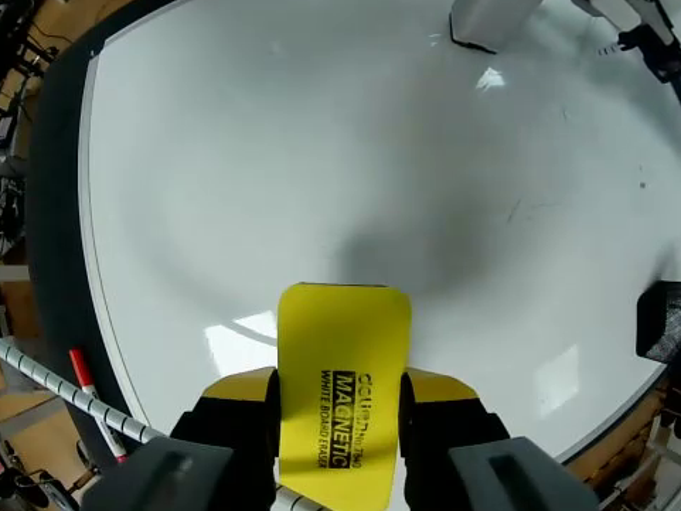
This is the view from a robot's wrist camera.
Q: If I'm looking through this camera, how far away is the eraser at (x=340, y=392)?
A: The image puts the eraser at (x=340, y=392) at a depth of 9.4 centimetres.
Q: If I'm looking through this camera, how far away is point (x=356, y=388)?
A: The image puts point (x=356, y=388) at a depth of 9.4 centimetres.
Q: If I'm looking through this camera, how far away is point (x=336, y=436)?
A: The image puts point (x=336, y=436) at a depth of 9.1 centimetres.
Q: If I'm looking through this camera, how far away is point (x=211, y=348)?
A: The image puts point (x=211, y=348) at a depth of 19.2 centimetres.
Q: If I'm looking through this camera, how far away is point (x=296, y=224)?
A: The image puts point (x=296, y=224) at a depth of 19.4 centimetres.
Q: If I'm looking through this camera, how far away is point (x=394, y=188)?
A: The image puts point (x=394, y=188) at a depth of 19.4 centimetres.
